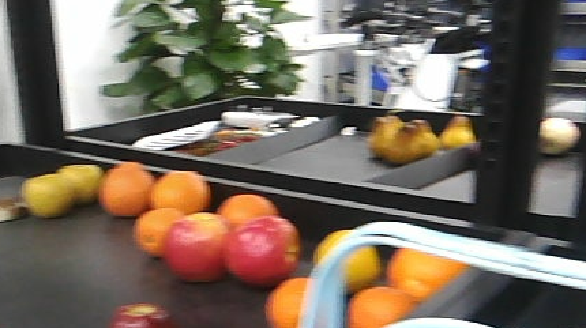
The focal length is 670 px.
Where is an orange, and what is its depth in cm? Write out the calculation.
Pixel: (151, 226)
Edge pixels: (142, 248), (164, 208)
Size in the image = √((164 − 142)² + (248 − 208)²) = 46 px
Actual size ≈ 6.6 cm
Distance = focal length × actual size ÷ size in the image = 670 × 6.6 ÷ 46 = 96.1 cm
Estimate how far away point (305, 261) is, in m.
0.978
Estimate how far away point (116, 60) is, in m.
3.006
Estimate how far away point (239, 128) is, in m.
1.879
